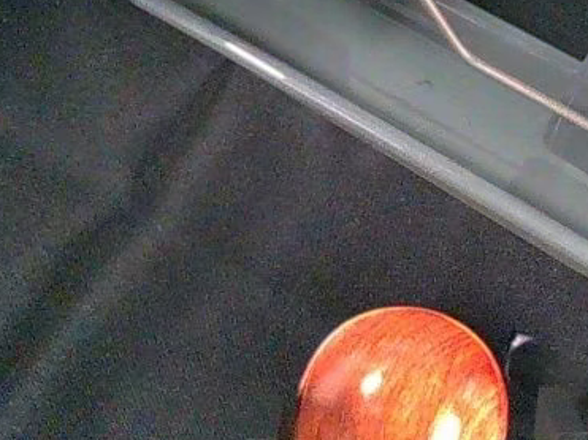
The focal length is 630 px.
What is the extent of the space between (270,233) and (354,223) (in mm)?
31

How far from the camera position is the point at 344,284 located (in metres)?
0.224

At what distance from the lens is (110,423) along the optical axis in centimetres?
22.1

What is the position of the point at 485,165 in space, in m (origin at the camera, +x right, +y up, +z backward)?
(0.069, 0.020, -0.220)

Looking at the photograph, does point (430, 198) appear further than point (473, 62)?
Yes

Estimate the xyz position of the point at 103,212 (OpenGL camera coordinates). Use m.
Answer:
(-0.070, 0.003, -0.241)

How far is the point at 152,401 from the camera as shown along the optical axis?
221mm

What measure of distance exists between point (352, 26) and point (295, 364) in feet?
0.425

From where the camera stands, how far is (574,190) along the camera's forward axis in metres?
0.214

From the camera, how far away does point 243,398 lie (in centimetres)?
21.8

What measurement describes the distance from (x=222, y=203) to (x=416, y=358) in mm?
94

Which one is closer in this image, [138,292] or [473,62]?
[473,62]

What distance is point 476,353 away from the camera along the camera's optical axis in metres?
0.182

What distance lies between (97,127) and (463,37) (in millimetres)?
147

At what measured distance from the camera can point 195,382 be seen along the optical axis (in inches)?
8.70

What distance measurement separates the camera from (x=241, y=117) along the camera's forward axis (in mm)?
246

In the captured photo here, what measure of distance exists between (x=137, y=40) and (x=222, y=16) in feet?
0.126

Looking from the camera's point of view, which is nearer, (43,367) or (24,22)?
(43,367)

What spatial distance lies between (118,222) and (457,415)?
138 millimetres

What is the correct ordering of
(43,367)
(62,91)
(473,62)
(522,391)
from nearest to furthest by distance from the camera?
(473,62) → (522,391) → (43,367) → (62,91)

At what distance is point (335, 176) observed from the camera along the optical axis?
9.24 inches

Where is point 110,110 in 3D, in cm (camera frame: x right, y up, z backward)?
(-7.2, 4.4, -25.3)

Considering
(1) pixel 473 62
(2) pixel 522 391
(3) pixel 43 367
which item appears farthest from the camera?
(3) pixel 43 367
